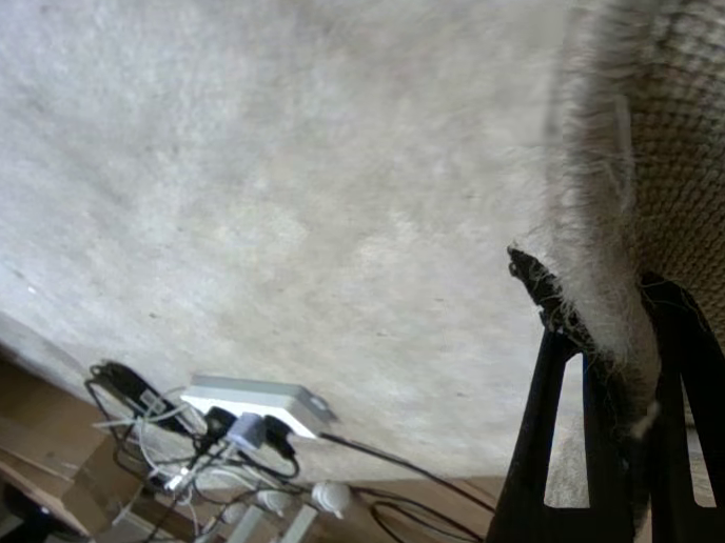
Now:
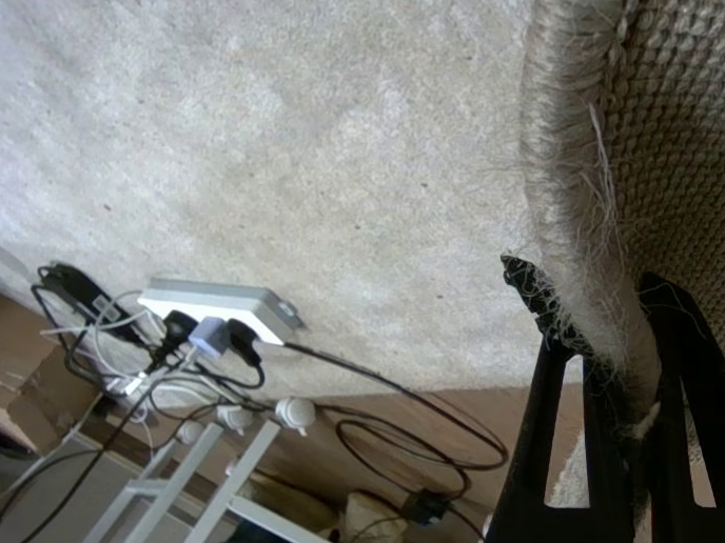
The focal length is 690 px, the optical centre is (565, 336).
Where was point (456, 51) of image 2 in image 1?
[458, 190]
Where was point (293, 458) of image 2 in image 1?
[332, 535]
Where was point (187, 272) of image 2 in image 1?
[225, 370]
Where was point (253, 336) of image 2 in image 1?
[287, 430]
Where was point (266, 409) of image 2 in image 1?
[303, 492]
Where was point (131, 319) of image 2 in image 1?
[176, 411]
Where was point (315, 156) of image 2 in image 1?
[338, 274]
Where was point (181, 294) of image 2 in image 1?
[221, 390]
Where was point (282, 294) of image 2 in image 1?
[314, 390]
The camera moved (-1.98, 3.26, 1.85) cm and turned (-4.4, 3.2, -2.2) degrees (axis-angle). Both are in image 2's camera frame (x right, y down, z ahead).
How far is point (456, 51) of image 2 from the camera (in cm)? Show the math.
Match in image 1: (458, 190)
Lens distortion: small
Without the rotation = (458, 190) rotated by (4.4, -3.2, 2.2) degrees = (423, 127)
Disparity in y = 127 - 51 = 76 px
Pixels from centre = 127 - 336 = -209 px
Depth = (focal length × move down - pixels from centre × move ahead) / disparity = (690 × 3.26 - (-209) × 1.85) / 76 = (2249.4 - (-386.65)) / 76 = 2636.05 / 76 = 34.7 cm
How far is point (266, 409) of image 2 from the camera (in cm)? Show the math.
Match in image 1: (303, 492)
Lens distortion: small
Without the rotation = (303, 492) rotated by (4.4, -3.2, 2.2) degrees = (257, 429)
Disparity in y = 429 - 409 = 20 px
Pixels from centre = 429 - 336 = 93 px
Depth = (focal length × move down - pixels from centre × move ahead) / disparity = (690 × 3.26 - 93 × 1.85) / 20 = (2249.4 - 172.05) / 20 = 2077.35 / 20 = 103.9 cm
